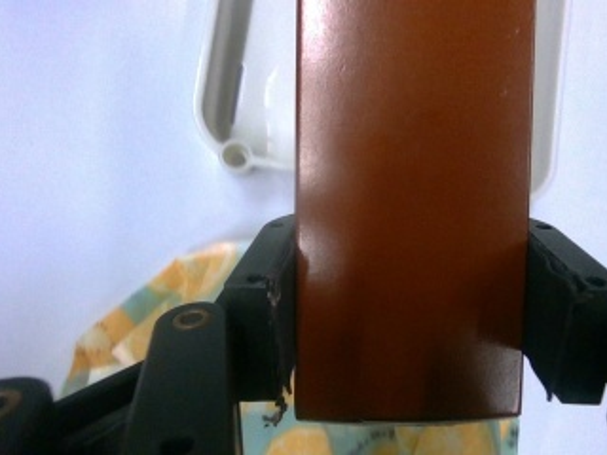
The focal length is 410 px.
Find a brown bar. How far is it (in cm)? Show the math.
Location: (416, 78)
Endpoints: (298, 208), (526, 211)
Size in pixels = √((526 − 298)² + (211 − 208)²) = 228 px
True size ≈ 4.4 cm
Distance = focal length × true size / size in pixels = 410 × 4.4 / 228 = 7.9 cm
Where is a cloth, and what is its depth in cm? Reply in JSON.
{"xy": [114, 345], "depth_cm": 21.6}
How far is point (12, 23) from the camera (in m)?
0.21
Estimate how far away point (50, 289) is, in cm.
21.9
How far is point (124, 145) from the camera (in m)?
0.23
